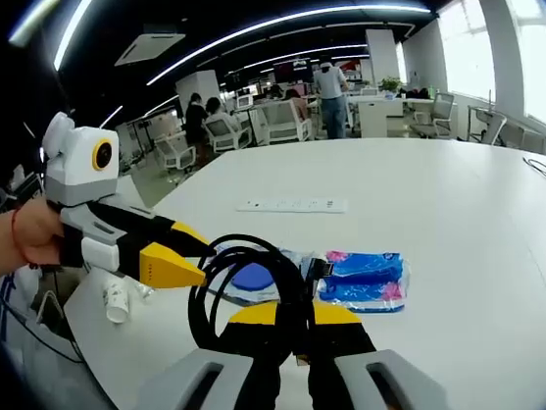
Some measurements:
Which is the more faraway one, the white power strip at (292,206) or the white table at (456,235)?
The white power strip.
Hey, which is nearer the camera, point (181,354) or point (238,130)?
Point (181,354).
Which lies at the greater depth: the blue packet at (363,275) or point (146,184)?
Point (146,184).
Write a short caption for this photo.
Grippers at work in an office
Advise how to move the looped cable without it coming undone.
Grip all the loops together.
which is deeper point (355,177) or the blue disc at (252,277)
Point (355,177).
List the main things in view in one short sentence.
There is a coiled black cable, a white power strip, blue packaging, yellow-tipped grippers, a white table, office chairs and some people.
